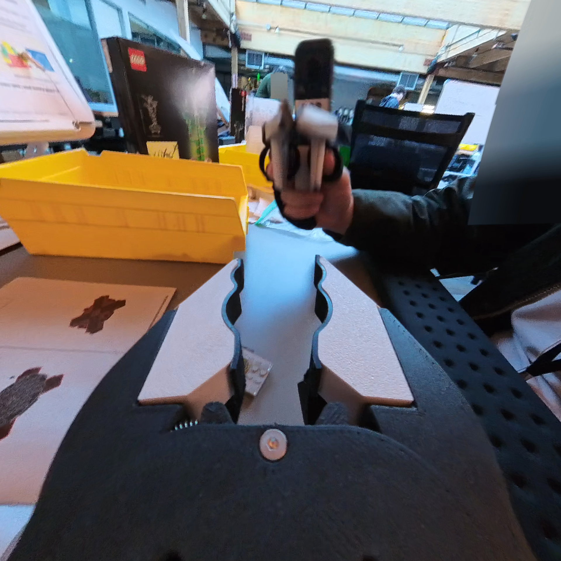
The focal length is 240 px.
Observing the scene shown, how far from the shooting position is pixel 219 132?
4.301 ft

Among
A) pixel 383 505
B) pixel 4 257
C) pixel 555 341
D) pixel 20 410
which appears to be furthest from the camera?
pixel 4 257

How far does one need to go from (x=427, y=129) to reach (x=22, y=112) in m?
1.191

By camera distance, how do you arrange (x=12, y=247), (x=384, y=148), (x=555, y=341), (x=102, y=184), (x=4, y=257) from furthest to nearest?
1. (x=384, y=148)
2. (x=102, y=184)
3. (x=12, y=247)
4. (x=4, y=257)
5. (x=555, y=341)

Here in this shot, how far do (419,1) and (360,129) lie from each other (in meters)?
5.684

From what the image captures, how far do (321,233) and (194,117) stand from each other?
1.205 feet

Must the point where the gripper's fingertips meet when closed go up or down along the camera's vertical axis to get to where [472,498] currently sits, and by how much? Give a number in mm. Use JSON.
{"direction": "down", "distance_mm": 57}

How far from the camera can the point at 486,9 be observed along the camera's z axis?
403.1 cm

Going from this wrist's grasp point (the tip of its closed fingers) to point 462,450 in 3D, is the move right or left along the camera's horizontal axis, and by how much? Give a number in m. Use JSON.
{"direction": "right", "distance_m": 0.041}

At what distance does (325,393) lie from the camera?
0.072 meters

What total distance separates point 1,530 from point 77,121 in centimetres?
50.3

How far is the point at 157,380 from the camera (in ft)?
0.221

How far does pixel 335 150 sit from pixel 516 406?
0.267 metres

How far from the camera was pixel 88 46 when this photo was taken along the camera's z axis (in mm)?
4202

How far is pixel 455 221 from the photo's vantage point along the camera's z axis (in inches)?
14.11

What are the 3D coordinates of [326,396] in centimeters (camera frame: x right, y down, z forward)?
(1.4, 3.6, 7.3)

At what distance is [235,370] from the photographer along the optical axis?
0.072m

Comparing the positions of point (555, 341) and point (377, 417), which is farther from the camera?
point (555, 341)

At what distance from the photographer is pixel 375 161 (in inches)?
42.94

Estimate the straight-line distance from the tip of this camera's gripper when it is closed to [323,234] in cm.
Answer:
35.3

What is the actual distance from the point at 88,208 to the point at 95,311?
12.7 centimetres

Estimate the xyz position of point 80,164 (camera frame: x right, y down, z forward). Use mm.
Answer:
(-347, -202, 409)

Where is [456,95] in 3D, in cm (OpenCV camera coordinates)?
(218.3, -229.1, 292.3)

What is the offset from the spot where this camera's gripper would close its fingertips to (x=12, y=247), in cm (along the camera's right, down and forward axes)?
(-36.9, -3.2, 17.2)

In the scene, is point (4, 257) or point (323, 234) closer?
point (4, 257)

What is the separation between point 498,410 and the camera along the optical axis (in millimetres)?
184

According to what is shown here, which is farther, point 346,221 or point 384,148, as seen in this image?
point 384,148
